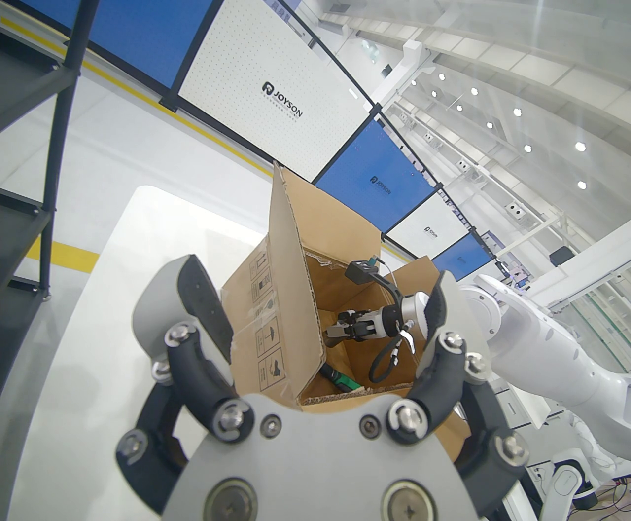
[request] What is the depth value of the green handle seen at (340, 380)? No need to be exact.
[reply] 18 in
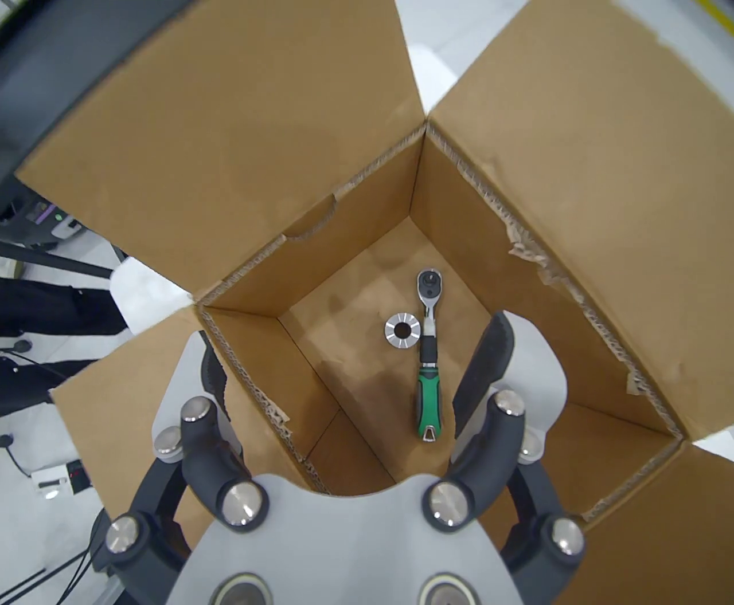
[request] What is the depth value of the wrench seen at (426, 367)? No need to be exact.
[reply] 13 in
